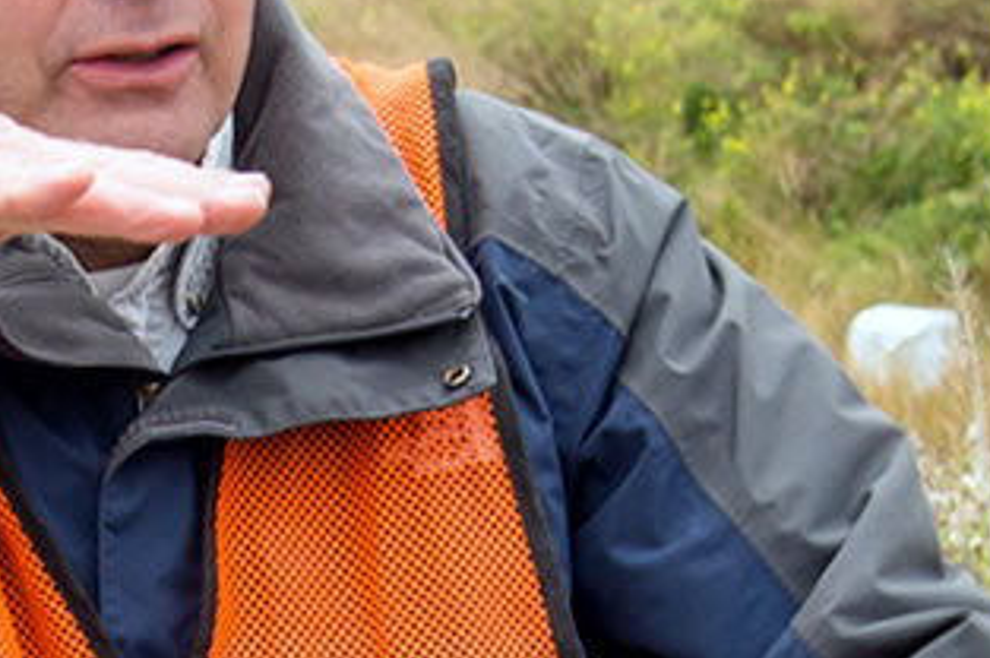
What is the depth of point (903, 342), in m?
6.840
